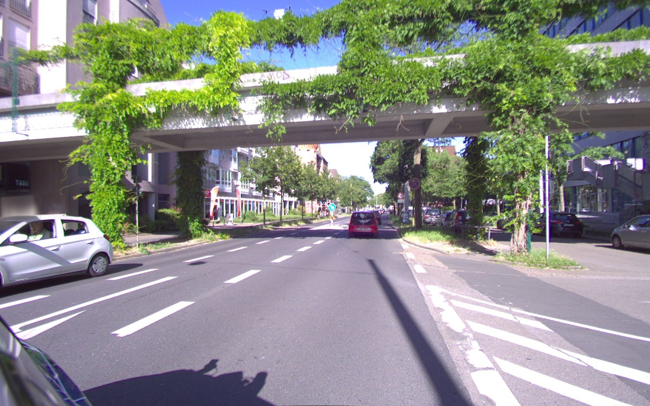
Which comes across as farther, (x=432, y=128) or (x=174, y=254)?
(x=174, y=254)

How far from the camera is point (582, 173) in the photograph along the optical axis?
20782mm

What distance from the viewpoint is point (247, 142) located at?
637 inches

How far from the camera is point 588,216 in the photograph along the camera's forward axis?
1317 inches

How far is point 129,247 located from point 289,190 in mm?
25214

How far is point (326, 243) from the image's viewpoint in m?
17.3

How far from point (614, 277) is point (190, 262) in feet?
38.5

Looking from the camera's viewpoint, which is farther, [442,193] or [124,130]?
[442,193]

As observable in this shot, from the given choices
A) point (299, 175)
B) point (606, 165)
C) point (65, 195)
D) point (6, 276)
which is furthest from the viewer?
point (299, 175)

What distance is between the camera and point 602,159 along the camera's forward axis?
26338 mm

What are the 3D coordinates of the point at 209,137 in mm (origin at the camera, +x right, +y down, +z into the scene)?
(-5329, -2995, 16208)

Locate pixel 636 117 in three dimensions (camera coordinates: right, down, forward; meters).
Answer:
(12.38, -3.20, 13.20)

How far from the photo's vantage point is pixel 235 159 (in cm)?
4521

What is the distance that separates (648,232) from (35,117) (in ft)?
80.5

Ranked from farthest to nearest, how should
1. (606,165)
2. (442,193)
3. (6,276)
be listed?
(442,193) → (606,165) → (6,276)

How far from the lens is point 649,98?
10100 millimetres

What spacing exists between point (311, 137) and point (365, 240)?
23.1ft

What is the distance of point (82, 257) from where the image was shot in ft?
24.8

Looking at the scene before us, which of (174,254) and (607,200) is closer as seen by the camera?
(174,254)

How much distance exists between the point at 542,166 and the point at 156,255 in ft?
45.5

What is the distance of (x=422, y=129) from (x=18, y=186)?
96.1 ft

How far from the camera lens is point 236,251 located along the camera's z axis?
1427cm

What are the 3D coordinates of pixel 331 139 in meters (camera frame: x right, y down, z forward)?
(0.51, -2.76, 15.45)
